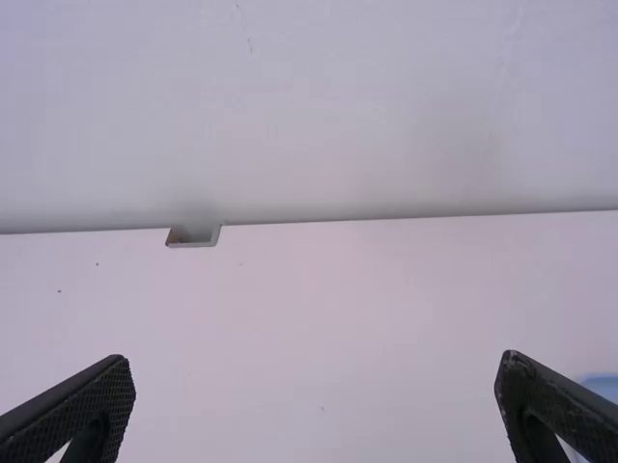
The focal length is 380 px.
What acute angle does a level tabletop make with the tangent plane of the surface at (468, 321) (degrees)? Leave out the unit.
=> 0
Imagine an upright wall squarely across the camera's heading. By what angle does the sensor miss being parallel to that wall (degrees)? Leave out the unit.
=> 49
